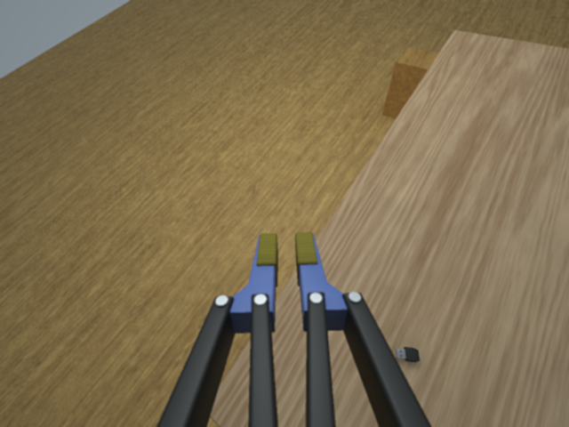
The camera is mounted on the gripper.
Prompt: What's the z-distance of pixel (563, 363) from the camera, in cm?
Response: 33.0

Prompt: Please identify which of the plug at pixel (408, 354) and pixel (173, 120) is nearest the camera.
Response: plug at pixel (408, 354)

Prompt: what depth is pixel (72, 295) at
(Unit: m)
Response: 1.401

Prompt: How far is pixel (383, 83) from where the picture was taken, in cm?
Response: 193.3

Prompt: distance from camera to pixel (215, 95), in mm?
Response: 2136

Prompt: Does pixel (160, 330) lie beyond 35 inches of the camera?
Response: Yes.

